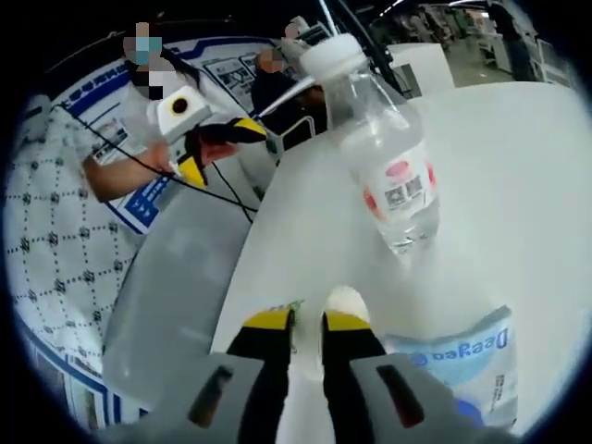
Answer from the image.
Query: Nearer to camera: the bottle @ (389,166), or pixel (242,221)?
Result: Closer: the bottle @ (389,166)
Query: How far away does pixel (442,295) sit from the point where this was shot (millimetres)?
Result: Depth: 122 millimetres.
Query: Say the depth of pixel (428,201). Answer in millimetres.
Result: The camera is 111 millimetres from pixel (428,201).
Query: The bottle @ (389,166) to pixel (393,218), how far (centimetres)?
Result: Around 4.2 centimetres.
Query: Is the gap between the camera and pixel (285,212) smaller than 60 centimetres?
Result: Yes.
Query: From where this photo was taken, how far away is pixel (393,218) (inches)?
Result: It's 4.7 inches away.
